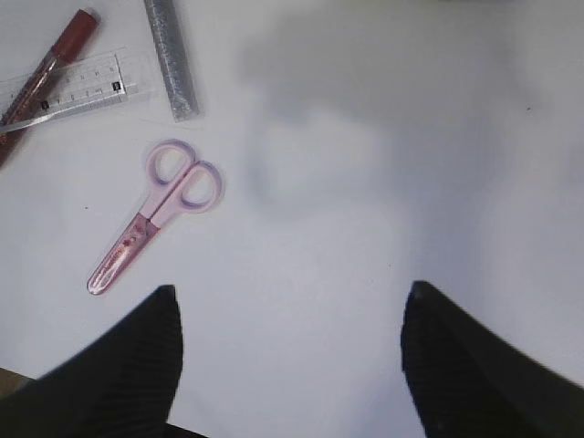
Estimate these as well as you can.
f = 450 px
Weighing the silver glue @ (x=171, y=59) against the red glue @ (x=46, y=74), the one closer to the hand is the silver glue.
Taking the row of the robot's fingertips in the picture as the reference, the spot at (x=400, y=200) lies above it.
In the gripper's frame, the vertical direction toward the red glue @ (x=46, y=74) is up.
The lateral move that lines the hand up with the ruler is 14.0 cm to the left.
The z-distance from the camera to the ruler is 28.8 cm.
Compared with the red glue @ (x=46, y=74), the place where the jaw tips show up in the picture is lower.
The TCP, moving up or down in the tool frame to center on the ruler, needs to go 1.8 cm up.
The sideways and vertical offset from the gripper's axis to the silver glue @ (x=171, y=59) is 7.0 cm to the left and 3.8 cm up.
